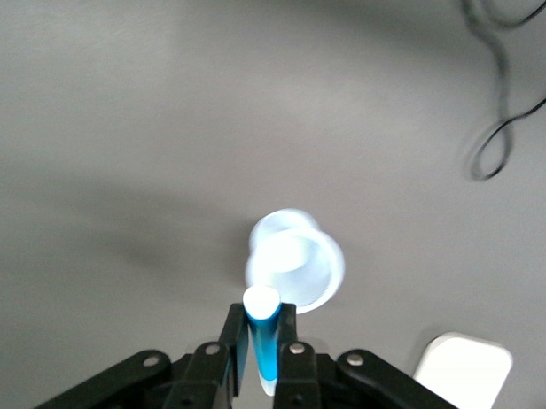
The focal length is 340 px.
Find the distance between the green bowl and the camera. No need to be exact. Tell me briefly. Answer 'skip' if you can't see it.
skip
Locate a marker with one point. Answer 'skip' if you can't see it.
(261,335)
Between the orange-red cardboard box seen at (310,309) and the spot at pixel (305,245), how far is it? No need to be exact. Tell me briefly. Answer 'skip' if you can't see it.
skip
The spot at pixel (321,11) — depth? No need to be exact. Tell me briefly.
I'd say 38 centimeters.
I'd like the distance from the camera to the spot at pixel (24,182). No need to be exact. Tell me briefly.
Somewhere near 40 centimeters.
